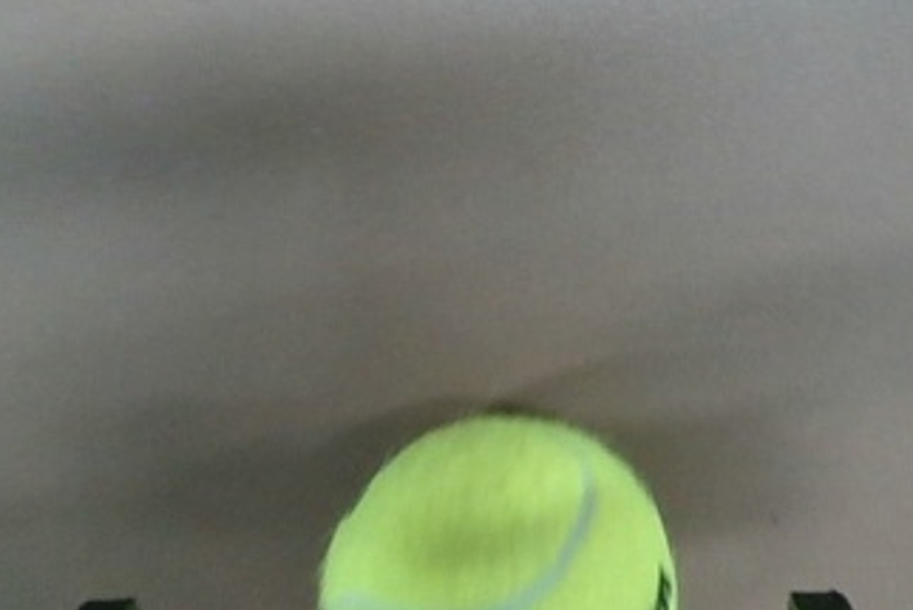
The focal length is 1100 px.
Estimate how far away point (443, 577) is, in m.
0.195
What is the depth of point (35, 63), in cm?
22.4
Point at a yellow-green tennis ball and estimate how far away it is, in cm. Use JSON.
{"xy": [497, 585], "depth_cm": 19.2}
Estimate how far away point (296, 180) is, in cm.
23.1
